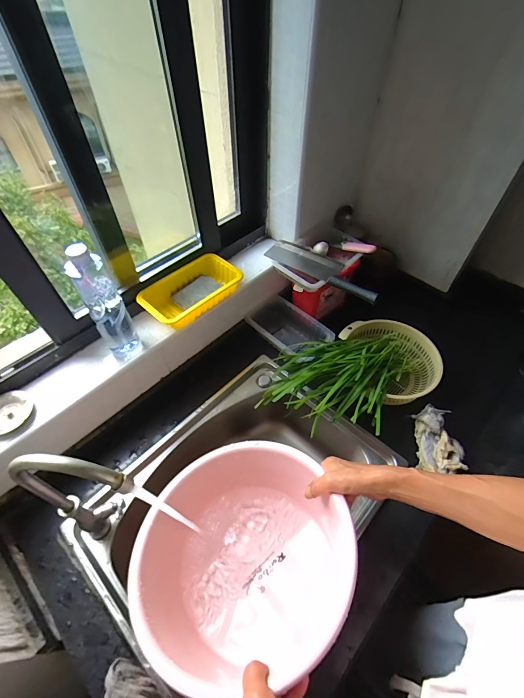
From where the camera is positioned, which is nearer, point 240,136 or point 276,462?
point 276,462

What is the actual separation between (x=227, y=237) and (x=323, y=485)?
25.89 inches

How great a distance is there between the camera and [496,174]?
0.70m

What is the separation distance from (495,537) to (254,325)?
612 millimetres

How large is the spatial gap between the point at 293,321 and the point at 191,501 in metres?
0.50

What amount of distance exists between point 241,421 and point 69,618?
502mm

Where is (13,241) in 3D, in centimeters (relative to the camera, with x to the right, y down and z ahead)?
(-36.5, -15.7, 49.1)

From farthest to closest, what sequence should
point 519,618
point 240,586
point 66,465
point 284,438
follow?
point 284,438 → point 240,586 → point 66,465 → point 519,618

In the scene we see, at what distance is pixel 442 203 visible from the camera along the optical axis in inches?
31.70

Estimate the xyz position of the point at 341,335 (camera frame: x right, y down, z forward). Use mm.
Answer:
(197, -33, 825)

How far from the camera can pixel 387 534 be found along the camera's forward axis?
24.21 inches

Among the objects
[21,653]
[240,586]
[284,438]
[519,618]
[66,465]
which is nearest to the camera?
[519,618]

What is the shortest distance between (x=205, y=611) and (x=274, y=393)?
1.282ft

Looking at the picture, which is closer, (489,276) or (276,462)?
(276,462)

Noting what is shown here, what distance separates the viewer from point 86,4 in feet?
4.18

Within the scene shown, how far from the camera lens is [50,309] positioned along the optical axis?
0.59 meters

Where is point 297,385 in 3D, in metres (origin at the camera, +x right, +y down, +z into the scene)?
(0.071, 0.074, 0.674)

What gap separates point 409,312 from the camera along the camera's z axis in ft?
3.31

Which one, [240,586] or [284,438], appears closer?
[240,586]

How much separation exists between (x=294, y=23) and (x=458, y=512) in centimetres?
78.5

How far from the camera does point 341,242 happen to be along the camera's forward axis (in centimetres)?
83.8

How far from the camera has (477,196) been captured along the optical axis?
2.470 feet

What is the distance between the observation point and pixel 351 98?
84.9cm
